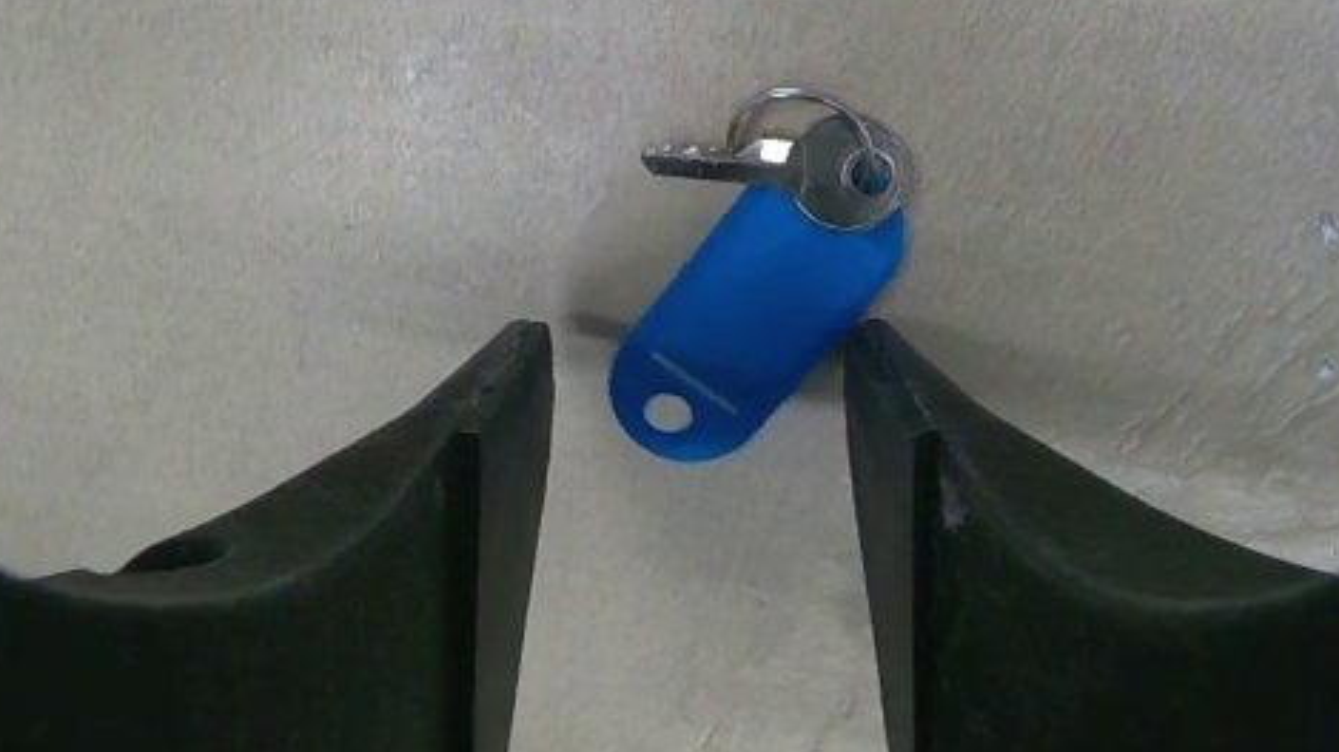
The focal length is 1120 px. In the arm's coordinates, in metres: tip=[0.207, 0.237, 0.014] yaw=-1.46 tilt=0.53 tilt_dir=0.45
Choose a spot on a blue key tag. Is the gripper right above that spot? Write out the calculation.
Blue key tag: pixel (796, 257)
Where the gripper would land: (696, 347)
Offset right in the image ≈ 0.014 m
Offset up in the image ≈ 0.014 m
Image right, in the arm's axes = (cos(yaw), sin(yaw)) = (cos(-1.46), sin(-1.46)) = (0.111, -0.994)
Image up, in the arm's axes = (-sin(yaw), cos(yaw)) = (0.994, 0.111)
Move = offset right · image right + offset up · image up = 0.014 · (0.111, -0.994) + 0.014 · (0.994, 0.111) = (0.015, -0.012) m
Target = tip + move = (0.207, 0.237) + (0.015, -0.012) = (0.222, 0.225) m
Length of the move = √(0.015² + (-0.012)²) = 0.019 m
Lined up (within 0.02 m)? 0.019 < 0.02, so yes
